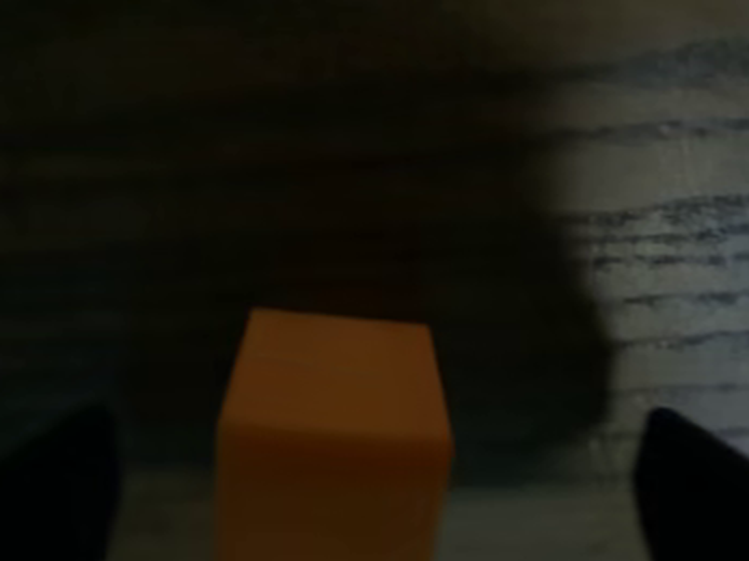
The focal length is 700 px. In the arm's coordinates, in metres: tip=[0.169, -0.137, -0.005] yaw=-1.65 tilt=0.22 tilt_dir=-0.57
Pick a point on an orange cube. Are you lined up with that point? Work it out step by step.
Orange cube: at (335, 447)
Spot straight below the gripper: (368, 450)
Error right in the picture ~ -0.004 m
Error up in the picture ~ 0.014 m
Picture right, in the arm's axes = (cos(yaw), sin(yaw)) = (cos(-1.65), sin(-1.65)) = (-0.079, -0.997)
Picture up, in the arm's axes = (-sin(yaw), cos(yaw)) = (0.997, -0.079)
Move = error right * picture right + error up * picture up = -0.004 * (-0.079, -0.997) + 0.014 * (0.997, -0.079) = (0.014, 0.003) m
Target = tip + move = (0.169, -0.137) + (0.014, 0.003) = (0.183, -0.134) m
Distance to move = sqrt(0.014**2 + 0.003**2) = 0.014 m
Lined up (within 0.02 m)? 0.014 < 0.02, so yes
